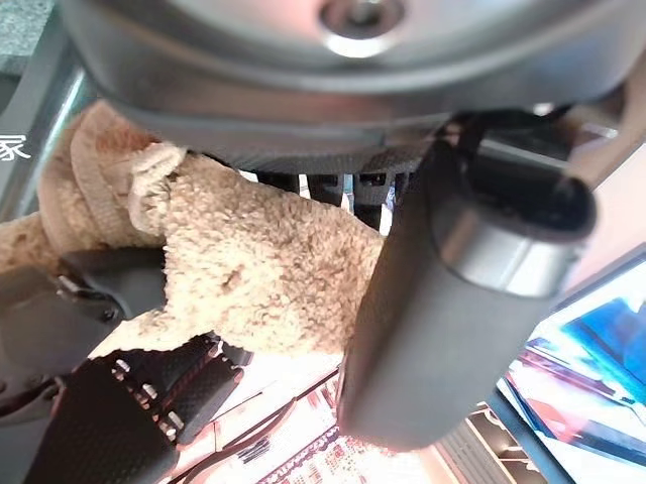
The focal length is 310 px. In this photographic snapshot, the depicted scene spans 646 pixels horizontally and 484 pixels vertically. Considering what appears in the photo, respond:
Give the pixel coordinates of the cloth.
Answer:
[262, 272]

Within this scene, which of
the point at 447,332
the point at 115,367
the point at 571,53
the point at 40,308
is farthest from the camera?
the point at 115,367

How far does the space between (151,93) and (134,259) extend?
88mm

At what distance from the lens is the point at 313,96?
0.05 metres

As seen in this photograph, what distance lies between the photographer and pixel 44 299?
110 mm

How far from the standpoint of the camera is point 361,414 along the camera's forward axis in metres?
0.09

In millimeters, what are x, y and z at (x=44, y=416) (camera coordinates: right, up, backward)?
(-117, -65, -121)

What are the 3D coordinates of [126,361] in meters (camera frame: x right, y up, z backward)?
(-0.115, -0.058, -0.167)

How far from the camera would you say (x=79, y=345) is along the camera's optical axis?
118mm

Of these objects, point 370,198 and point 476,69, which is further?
point 370,198

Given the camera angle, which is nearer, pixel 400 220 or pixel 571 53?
pixel 571 53

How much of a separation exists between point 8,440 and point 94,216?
90mm

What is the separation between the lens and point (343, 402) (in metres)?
0.10

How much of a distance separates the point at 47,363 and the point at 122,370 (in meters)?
0.06

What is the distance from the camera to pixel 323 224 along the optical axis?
122 millimetres

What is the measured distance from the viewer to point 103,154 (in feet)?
0.39

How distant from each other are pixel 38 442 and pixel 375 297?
0.15 m

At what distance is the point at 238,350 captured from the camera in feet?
0.60
